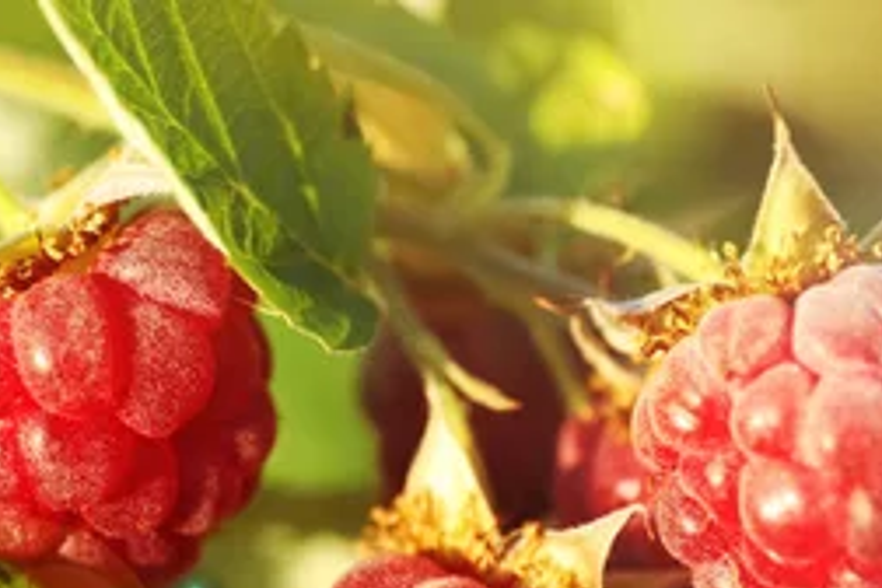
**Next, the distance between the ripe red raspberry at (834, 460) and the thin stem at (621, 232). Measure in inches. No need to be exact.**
1 inch

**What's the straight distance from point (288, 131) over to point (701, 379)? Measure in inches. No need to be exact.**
1 inch

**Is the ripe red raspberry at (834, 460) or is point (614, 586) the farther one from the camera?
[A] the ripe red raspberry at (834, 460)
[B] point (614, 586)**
[B]

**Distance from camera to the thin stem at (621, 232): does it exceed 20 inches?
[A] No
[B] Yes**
[A]

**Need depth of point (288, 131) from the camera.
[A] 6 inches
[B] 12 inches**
[A]

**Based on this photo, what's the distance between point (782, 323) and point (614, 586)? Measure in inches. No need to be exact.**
1 inch

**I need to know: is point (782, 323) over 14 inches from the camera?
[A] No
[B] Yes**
[A]

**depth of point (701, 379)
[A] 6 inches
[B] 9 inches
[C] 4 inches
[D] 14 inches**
[A]

